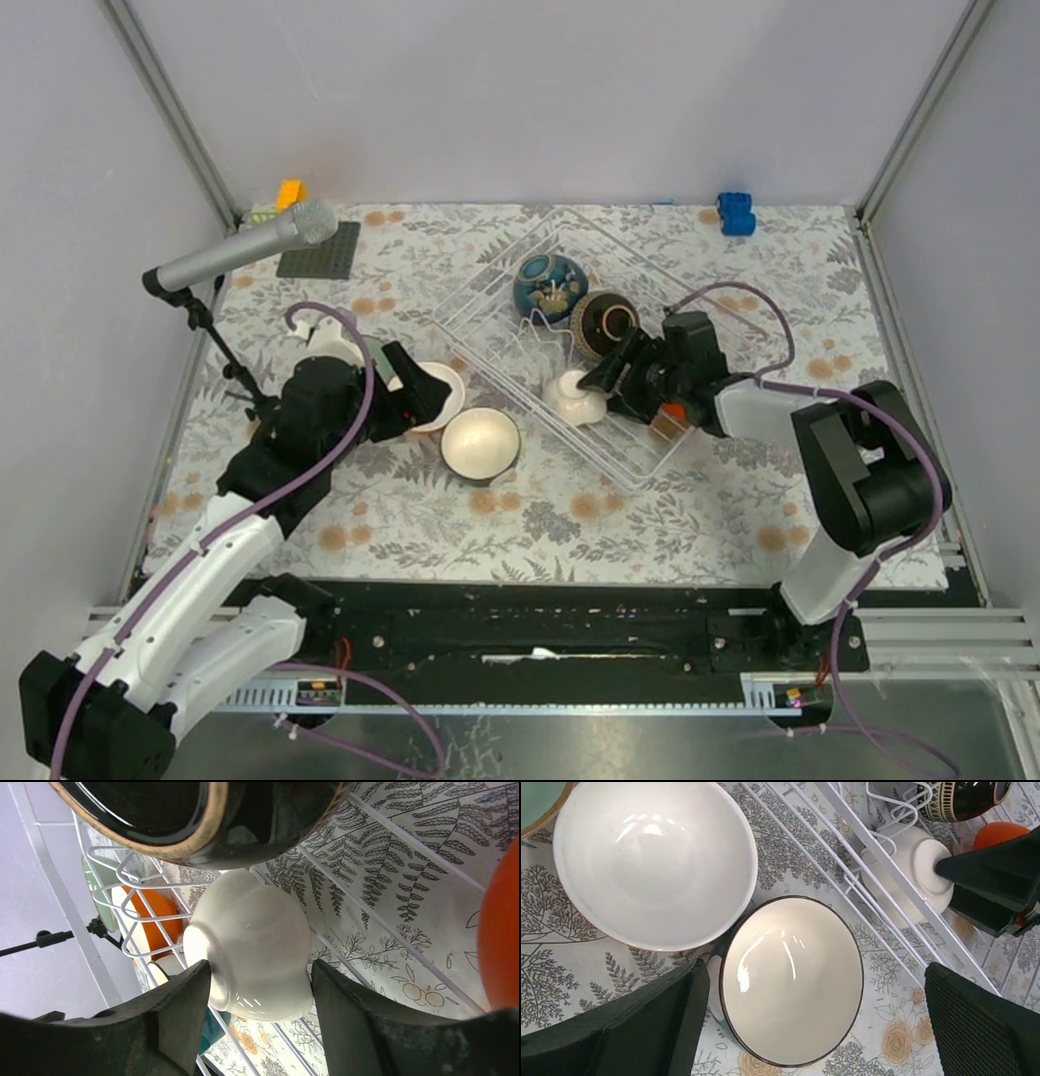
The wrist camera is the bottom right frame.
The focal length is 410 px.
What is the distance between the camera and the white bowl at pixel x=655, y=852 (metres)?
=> 0.292m
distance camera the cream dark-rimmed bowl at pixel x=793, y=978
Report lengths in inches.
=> 13.6in
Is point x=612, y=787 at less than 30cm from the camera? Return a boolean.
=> true
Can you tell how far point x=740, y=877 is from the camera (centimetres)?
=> 27.9cm
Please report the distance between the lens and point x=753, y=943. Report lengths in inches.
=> 12.6in
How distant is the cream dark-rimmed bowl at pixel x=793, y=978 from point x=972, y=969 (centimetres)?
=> 14.2cm
